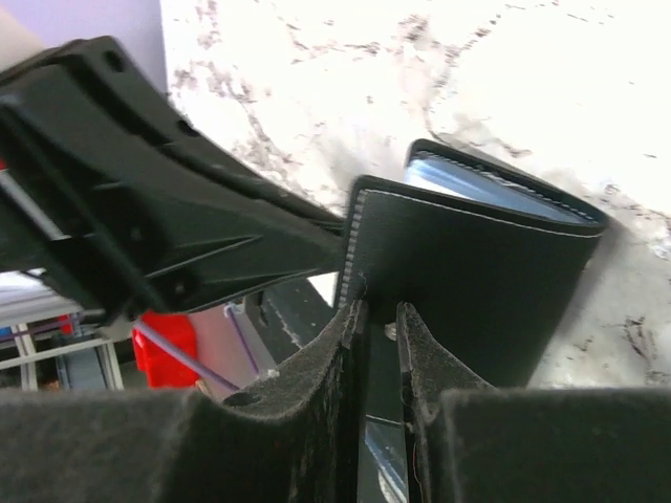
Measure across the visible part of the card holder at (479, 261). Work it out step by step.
Actual size: about 7.5 cm
Edge pixels: (344, 241), (547, 343)
Size in pixels = sqrt((547 - 344)^2 + (343 - 241)^2) = 227 px
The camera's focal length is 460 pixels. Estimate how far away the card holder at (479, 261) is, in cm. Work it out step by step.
Distance = focal length * actual size / size in pixels = 460 * 7.5 / 227 = 15.2 cm
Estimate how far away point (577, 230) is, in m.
0.132
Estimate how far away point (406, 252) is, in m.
0.142
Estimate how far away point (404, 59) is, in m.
0.204
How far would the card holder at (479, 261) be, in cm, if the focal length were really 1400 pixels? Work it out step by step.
Distance = focal length * actual size / size in pixels = 1400 * 7.5 / 227 = 46.3 cm
